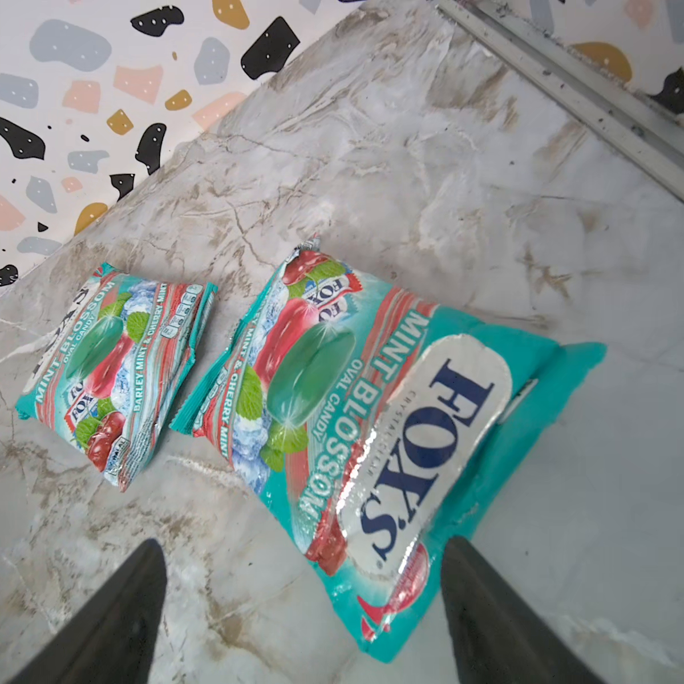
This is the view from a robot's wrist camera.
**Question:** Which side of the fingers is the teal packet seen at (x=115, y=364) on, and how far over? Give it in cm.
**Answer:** 12.1 centimeters left

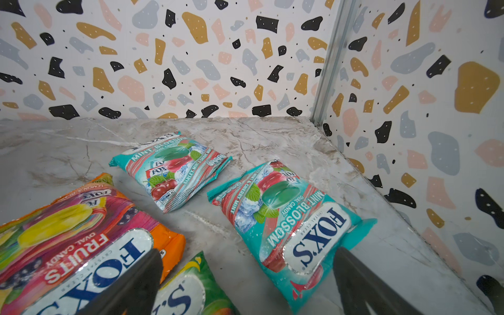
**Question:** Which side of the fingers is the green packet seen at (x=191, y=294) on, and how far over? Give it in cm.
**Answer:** 4.3 centimeters left

